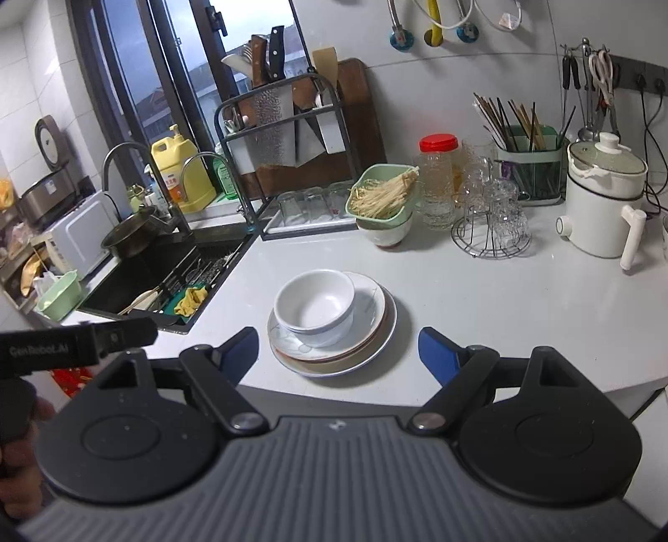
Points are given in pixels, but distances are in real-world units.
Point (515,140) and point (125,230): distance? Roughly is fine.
135 cm

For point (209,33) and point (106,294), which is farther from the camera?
point (106,294)

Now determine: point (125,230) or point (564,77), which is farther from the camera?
point (125,230)

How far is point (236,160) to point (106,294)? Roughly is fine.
81 cm

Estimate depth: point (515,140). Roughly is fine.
56 cm

